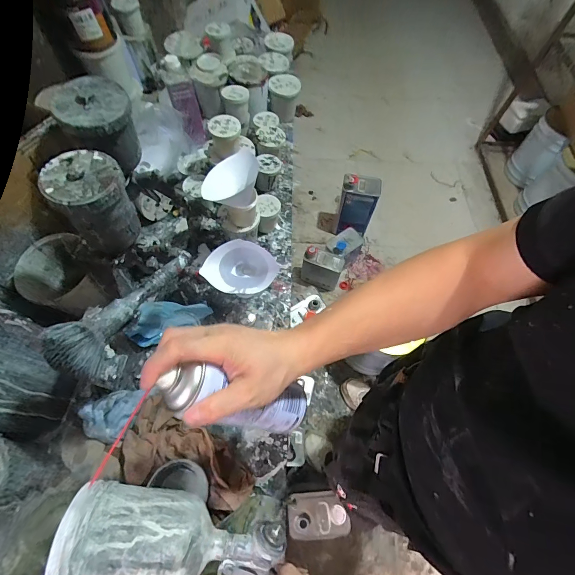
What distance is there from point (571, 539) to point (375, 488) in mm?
306

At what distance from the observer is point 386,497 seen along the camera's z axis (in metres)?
0.432

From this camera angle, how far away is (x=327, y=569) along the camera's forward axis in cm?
107.2

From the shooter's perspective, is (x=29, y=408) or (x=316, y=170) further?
(x=316, y=170)

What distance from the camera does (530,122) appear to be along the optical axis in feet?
5.263

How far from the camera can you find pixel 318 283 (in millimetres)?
1484

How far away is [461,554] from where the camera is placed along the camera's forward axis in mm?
314

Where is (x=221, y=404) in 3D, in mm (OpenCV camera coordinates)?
(-56, 100, 283)

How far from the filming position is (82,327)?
422 millimetres

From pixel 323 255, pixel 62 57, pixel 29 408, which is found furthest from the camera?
pixel 323 255

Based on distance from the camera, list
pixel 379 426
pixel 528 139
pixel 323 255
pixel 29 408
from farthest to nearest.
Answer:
pixel 528 139
pixel 323 255
pixel 29 408
pixel 379 426

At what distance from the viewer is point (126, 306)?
46.4cm

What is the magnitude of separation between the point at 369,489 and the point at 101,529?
328 mm

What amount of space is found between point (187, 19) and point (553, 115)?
1671mm

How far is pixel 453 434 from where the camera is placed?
0.308 metres

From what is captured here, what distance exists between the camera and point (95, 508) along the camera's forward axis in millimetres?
304

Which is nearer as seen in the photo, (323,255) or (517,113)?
(323,255)

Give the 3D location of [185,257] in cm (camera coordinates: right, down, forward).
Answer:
(-16.6, -5.0, 54.1)

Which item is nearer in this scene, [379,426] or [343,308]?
[343,308]

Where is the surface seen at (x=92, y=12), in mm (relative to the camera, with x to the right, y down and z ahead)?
(-397, -559, 674)

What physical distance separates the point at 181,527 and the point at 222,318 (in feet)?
1.452

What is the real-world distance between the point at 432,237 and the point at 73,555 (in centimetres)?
163.5

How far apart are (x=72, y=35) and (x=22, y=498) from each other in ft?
2.862
